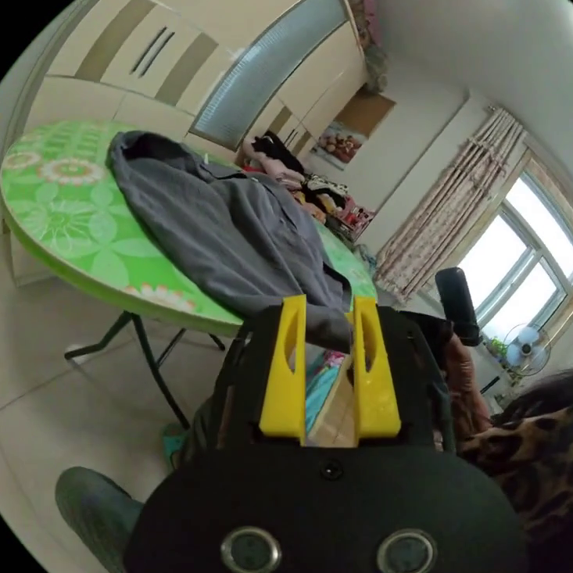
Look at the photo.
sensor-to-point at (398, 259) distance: 2.13 m
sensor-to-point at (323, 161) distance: 2.57 m
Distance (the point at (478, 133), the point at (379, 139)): 1.20 m
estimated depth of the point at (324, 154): 2.54 m
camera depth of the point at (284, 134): 1.84 m
